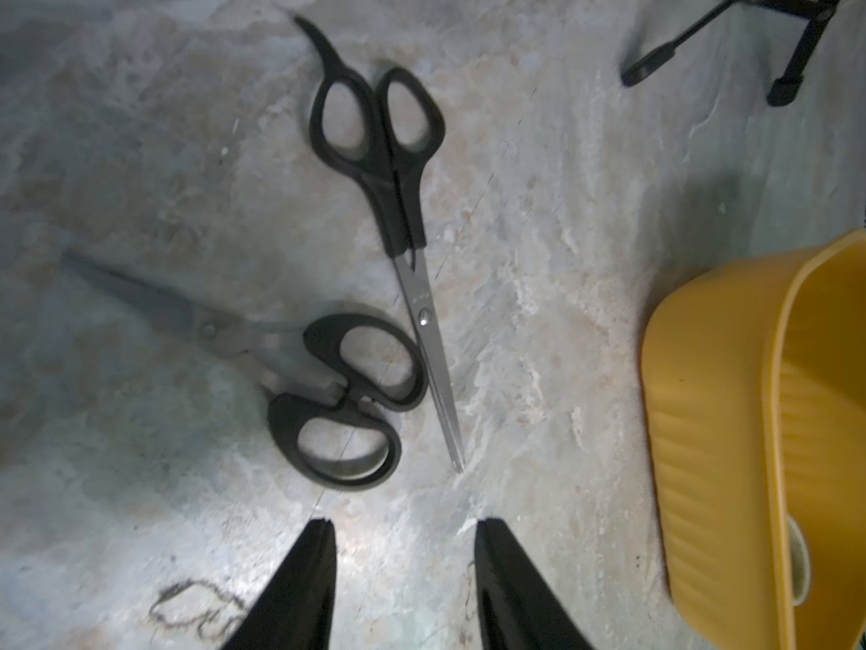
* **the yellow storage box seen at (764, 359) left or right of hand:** right
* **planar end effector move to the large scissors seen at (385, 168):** 7 mm to the left, 78 mm up
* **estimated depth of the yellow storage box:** 165 mm
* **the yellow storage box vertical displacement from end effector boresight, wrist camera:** 3 mm up
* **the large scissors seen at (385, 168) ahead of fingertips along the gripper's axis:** 82 mm
